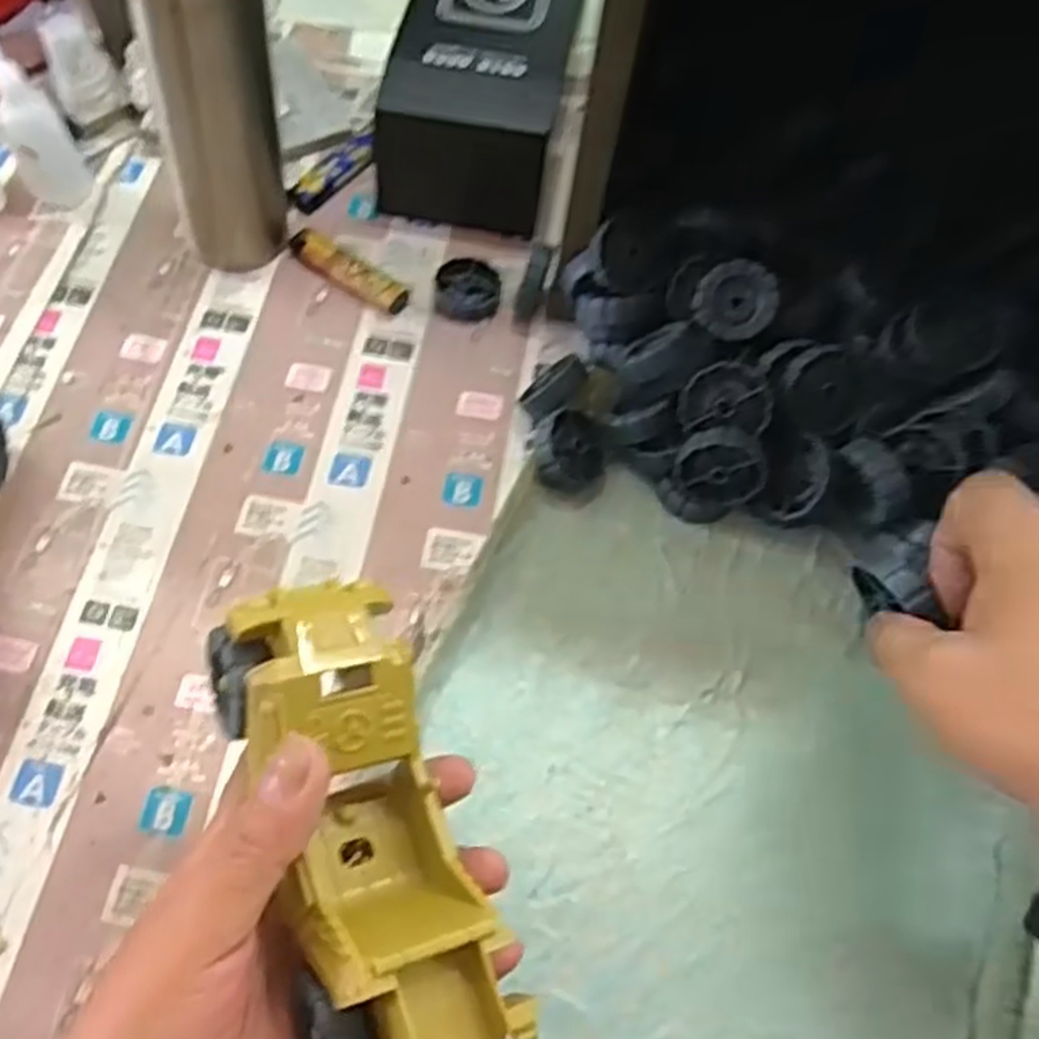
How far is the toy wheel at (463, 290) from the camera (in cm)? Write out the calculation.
Edges: (433, 290), (502, 290)
True size ≈ 3.9 cm
Size in the image = 502 − 433 = 69 px
Focal length ≈ 920 px
Distance = focal length × true size / size in the image = 920 × 3.9 / 69 = 52.0 cm
